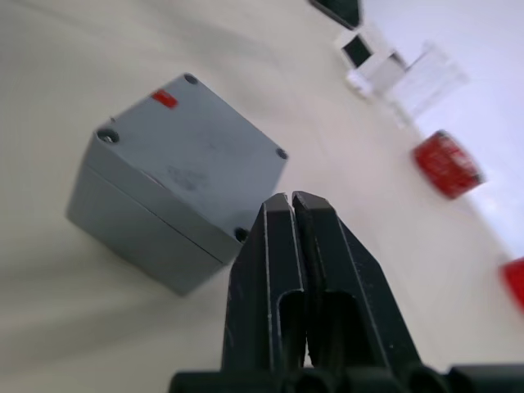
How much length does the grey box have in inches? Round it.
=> 3
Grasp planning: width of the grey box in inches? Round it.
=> 2
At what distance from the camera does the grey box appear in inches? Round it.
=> 5
